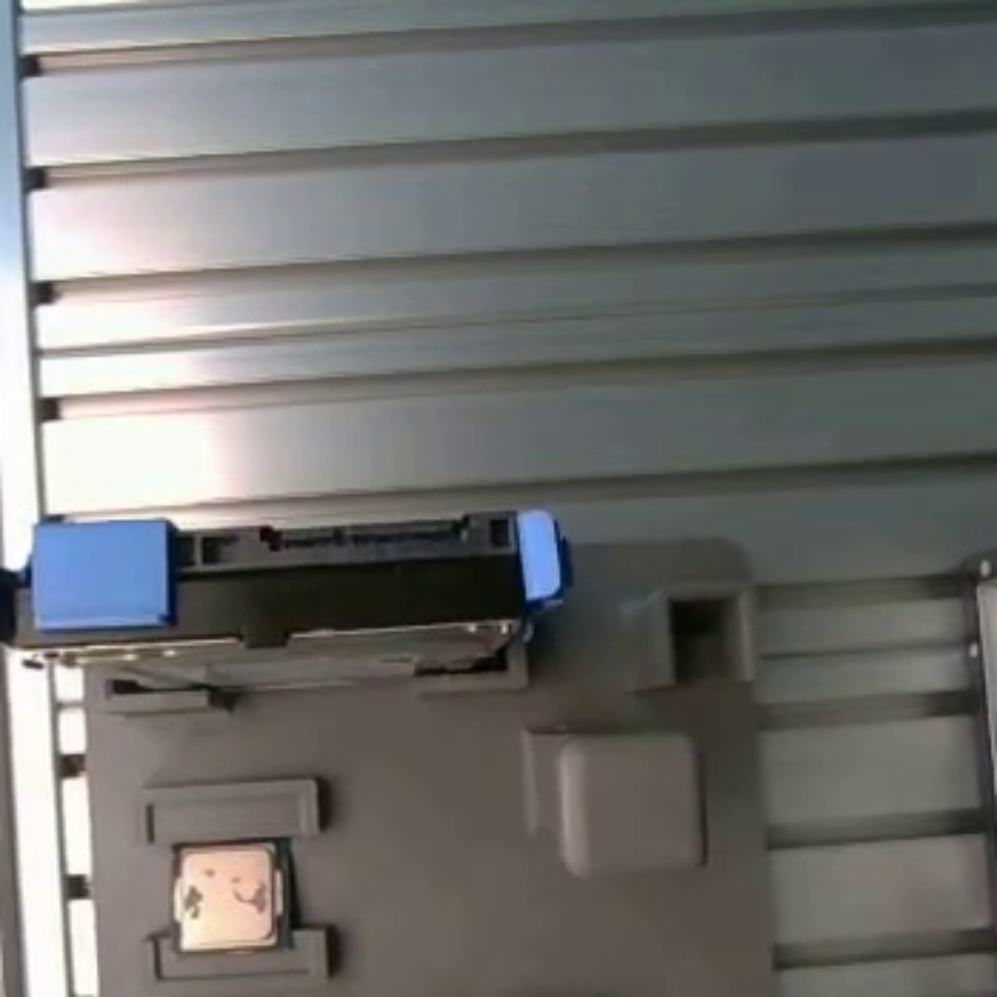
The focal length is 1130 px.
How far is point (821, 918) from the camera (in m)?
0.375
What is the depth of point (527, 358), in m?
0.382
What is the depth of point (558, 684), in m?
0.370
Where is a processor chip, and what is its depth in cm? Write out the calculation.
Location: (229, 887)
Endpoints: (175, 897), (281, 897)
Span in pixels = 281 - 175 = 106 px
Real span ≈ 3.3 cm
Distance from the camera = focal length * real span / span in pixels = 1130 * 3.3 / 106 = 35.2 cm
